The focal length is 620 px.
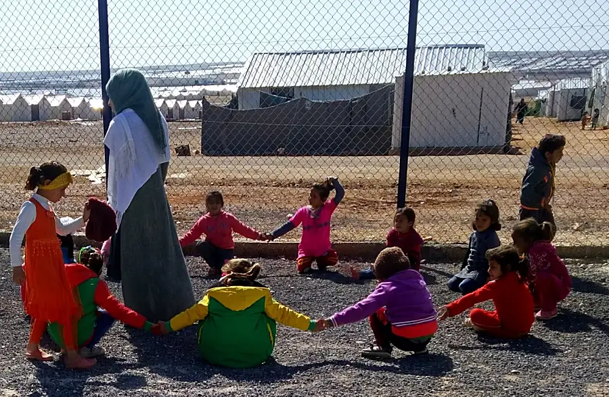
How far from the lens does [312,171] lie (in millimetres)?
15578

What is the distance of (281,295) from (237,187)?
7532 mm

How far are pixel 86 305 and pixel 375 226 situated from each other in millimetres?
4849

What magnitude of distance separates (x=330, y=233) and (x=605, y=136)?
20845mm

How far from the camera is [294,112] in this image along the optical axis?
21.9 meters

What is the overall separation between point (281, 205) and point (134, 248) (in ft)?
18.8

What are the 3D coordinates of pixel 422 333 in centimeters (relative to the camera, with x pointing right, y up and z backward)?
(72, -83, -382)

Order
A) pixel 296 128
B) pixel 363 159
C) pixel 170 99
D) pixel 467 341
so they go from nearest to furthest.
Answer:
pixel 467 341 → pixel 363 159 → pixel 296 128 → pixel 170 99

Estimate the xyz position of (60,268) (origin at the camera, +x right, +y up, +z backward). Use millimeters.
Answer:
(-1436, -410, -3668)

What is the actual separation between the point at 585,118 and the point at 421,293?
29116 mm

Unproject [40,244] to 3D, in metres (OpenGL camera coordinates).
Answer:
(-1.54, -0.27, -3.64)

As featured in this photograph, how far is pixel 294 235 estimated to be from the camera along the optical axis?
730 centimetres

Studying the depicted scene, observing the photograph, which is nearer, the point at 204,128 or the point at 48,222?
the point at 48,222

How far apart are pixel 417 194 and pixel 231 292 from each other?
803 cm

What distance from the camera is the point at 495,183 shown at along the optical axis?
12711mm

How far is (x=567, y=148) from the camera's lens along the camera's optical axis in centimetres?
2067

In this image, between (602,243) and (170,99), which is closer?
(602,243)

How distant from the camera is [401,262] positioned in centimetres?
387

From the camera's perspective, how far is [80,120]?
45.5 metres

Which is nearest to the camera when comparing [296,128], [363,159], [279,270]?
[279,270]

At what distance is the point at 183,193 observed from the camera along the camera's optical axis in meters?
11.5

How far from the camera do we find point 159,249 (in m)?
4.23

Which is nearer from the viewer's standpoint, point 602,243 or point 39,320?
point 39,320
